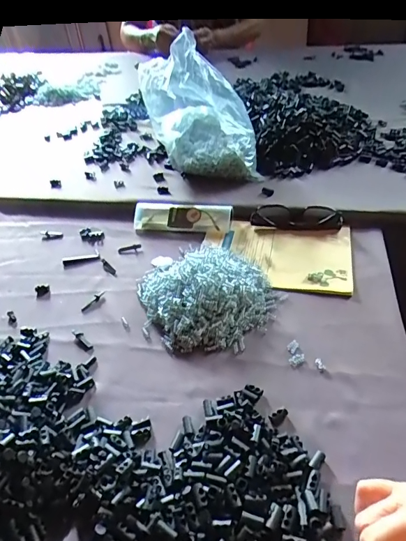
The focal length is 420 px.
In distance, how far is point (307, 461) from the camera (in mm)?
369

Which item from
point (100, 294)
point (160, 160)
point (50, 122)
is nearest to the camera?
point (100, 294)

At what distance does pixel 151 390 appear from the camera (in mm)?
445

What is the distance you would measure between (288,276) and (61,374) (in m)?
0.307

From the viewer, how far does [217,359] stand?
46.7cm

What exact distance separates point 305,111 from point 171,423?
0.629 m

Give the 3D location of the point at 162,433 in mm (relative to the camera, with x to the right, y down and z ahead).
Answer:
(-39, 158, 404)

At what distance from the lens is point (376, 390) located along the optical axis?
0.419m

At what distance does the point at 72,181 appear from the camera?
77.5 cm

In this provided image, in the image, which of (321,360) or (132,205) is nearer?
(321,360)

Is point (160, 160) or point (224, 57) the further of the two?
point (224, 57)

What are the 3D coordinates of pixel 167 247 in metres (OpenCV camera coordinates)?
(-0.054, -0.034, 0.623)

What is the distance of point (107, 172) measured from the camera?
78.9 cm

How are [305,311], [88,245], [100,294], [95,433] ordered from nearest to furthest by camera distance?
[95,433]
[305,311]
[100,294]
[88,245]

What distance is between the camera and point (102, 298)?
0.558 meters

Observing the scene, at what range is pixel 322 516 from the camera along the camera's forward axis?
0.334 meters

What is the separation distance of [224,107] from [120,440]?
60.1 centimetres

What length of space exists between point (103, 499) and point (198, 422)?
0.107m

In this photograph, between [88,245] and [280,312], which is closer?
[280,312]

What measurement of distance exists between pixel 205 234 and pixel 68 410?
12.99 inches

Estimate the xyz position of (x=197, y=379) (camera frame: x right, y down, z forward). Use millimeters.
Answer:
(-6, 118, 450)

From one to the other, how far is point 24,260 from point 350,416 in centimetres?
50.5

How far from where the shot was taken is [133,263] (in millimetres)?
613
